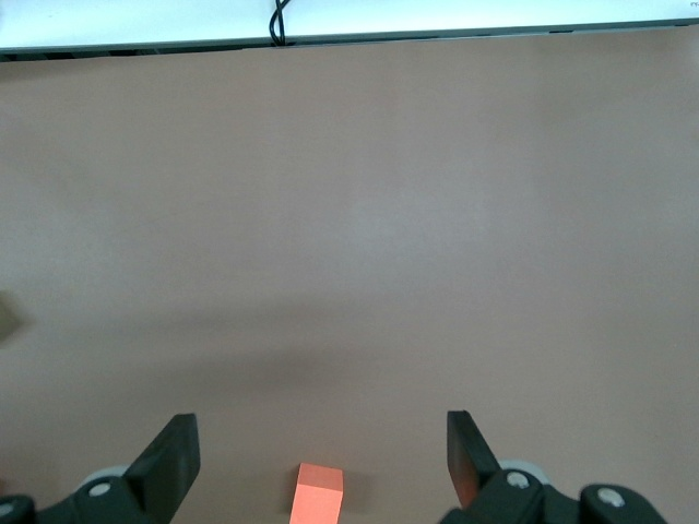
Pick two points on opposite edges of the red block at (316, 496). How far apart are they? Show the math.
Real size ≈ 6.3 cm
Opposite edges: (295, 492), (341, 501)
Size in pixels = √((341 − 295)² + (501 − 492)²) = 47 px
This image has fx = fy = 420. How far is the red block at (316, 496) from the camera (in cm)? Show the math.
Depth = focal length × real size ÷ size in pixels = 420 × 6.3 ÷ 47 = 56.3 cm
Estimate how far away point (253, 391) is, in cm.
61.0
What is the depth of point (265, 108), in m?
0.605
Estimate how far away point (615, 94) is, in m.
0.613
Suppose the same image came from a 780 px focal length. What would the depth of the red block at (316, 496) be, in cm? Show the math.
Depth = focal length × real size ÷ size in pixels = 780 × 6.3 ÷ 47 = 104.6 cm
